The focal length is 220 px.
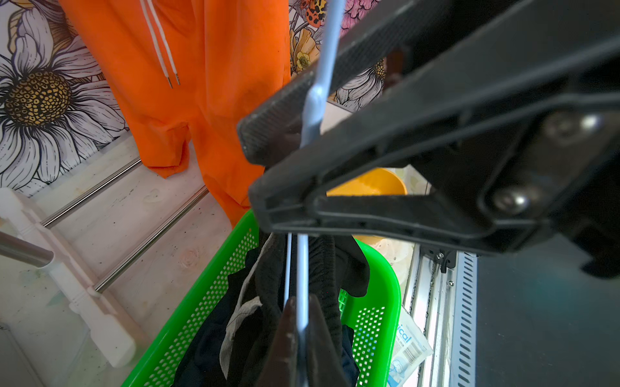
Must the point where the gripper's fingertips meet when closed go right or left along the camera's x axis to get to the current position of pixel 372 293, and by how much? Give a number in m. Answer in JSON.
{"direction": "right", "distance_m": 0.112}

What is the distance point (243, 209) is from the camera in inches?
16.49

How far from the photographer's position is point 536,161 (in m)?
0.054

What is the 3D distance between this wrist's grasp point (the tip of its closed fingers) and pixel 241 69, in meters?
0.251

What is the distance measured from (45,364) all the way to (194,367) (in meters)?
0.239

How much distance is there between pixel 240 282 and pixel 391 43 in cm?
34.2

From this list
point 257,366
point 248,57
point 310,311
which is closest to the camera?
point 310,311

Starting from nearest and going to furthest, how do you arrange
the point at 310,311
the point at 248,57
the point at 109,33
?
the point at 310,311
the point at 248,57
the point at 109,33

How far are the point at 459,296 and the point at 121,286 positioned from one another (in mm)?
614

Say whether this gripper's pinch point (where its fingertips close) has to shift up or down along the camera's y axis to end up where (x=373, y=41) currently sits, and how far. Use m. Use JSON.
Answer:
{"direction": "up", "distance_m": 0.093}

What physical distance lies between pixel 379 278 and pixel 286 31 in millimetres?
341

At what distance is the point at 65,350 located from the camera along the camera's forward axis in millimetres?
315

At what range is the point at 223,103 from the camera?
302mm

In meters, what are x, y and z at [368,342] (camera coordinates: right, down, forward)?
(0.093, 0.206, 0.307)

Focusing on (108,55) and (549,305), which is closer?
(108,55)

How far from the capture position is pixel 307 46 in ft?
2.324

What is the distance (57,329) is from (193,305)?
23.4 cm

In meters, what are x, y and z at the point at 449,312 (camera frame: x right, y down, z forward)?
(0.272, 0.219, 0.405)

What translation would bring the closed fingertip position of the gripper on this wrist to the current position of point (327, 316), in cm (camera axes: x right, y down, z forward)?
(1.5, 2.6, 4.2)

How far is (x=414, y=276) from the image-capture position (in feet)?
1.429

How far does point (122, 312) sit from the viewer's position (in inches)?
13.06

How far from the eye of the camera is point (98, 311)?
307mm

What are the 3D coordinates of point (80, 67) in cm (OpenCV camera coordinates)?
(-44.0, -22.2, 42.9)

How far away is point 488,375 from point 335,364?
48.7cm

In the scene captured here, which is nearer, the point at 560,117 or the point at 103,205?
the point at 560,117

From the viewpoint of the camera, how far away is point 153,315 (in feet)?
1.145
